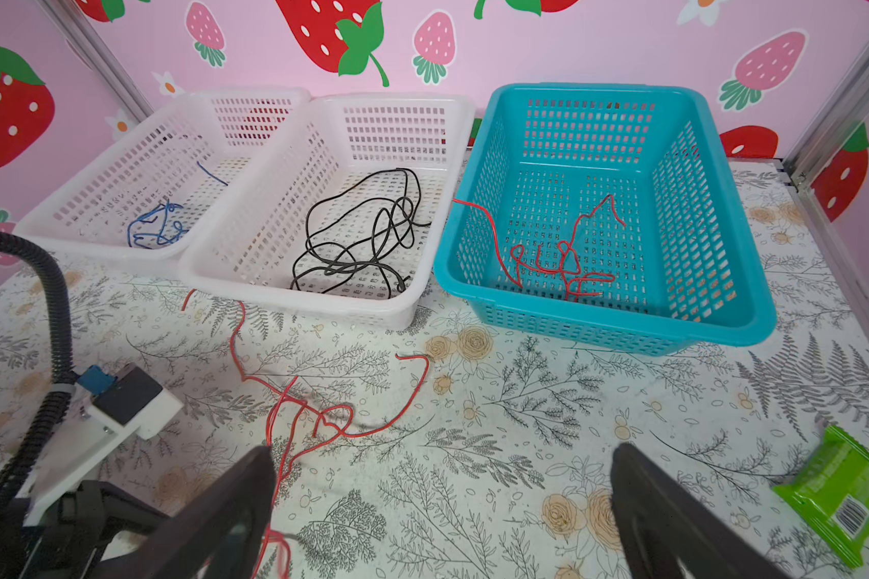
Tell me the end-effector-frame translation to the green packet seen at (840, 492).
Right 0.299 metres, down 0.167 metres, forward 0.102 metres.
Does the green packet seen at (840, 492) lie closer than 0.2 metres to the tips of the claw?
Nope.
